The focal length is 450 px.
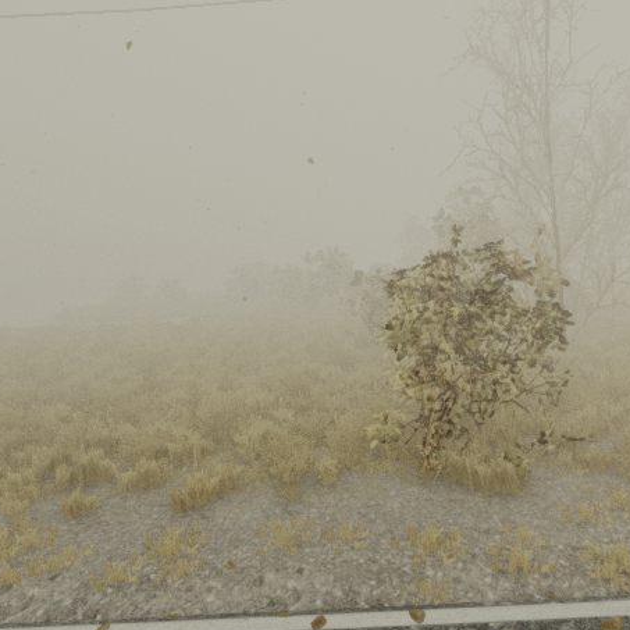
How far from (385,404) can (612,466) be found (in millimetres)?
3633

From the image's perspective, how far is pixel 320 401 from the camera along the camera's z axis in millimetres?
9049

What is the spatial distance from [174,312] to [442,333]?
2713cm

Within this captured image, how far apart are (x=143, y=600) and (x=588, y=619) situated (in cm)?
377

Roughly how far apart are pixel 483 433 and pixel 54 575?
18.2 ft

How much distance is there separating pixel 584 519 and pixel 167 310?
29411 millimetres

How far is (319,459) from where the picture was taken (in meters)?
6.64

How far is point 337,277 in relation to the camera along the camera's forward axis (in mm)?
25368

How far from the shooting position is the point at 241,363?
13366 mm

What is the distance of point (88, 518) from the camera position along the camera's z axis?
5971 mm

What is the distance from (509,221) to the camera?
22.9m

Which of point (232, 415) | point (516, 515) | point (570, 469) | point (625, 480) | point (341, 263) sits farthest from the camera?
point (341, 263)

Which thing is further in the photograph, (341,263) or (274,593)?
(341,263)

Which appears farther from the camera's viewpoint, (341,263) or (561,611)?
(341,263)

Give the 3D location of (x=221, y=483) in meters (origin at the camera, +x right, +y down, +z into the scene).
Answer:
(-1.21, 2.24, 6.26)

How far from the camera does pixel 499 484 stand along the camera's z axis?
5.51m

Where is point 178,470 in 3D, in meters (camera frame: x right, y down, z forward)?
(-1.95, 2.26, 6.90)

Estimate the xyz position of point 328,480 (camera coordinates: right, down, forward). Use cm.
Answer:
(22, 219, 607)

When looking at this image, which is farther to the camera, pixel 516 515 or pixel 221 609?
pixel 516 515

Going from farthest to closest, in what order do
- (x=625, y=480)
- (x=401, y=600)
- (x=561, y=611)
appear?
(x=625, y=480)
(x=401, y=600)
(x=561, y=611)

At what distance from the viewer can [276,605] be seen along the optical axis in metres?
4.09

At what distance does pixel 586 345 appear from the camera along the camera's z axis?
11.4 meters

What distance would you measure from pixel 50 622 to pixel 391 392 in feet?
20.9
